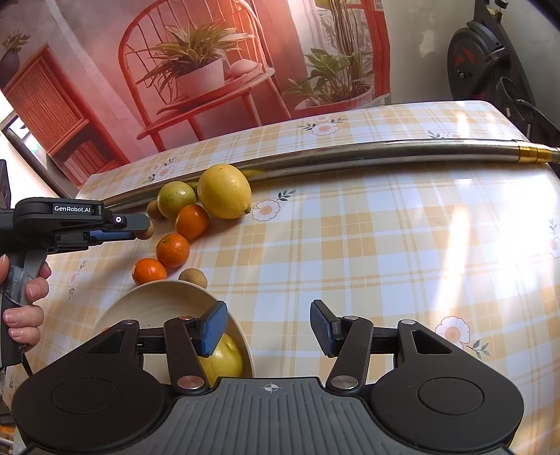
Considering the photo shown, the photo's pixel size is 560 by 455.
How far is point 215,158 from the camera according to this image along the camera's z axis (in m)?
0.377

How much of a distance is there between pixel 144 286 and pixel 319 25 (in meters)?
0.868

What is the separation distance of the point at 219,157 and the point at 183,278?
0.215 metres

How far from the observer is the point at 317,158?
268 mm

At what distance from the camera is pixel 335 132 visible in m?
0.330

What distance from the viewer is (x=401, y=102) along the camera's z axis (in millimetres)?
1059

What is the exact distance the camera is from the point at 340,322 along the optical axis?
10.0 cm

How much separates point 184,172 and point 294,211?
8.20 inches

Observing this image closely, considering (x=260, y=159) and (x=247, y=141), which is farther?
(x=247, y=141)

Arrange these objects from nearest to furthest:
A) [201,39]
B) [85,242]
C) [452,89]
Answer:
[85,242], [201,39], [452,89]

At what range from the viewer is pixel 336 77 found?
29.82 inches

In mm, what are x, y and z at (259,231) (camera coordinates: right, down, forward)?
(-8, -14, 267)

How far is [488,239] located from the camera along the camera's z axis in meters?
0.178

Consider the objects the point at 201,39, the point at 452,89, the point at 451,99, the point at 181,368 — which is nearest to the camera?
the point at 181,368

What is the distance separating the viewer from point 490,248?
173 millimetres

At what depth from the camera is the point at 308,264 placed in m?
0.228

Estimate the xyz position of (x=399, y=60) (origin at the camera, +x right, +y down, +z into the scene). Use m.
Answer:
(0.631, -0.885, 0.904)

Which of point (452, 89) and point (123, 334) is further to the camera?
point (452, 89)

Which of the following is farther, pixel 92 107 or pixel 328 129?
pixel 92 107

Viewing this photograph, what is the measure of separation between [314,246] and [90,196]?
0.499m

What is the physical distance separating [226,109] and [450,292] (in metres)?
0.758

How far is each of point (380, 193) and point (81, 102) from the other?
0.761 metres

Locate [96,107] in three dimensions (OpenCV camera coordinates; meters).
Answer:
(-0.478, -0.382, 0.541)
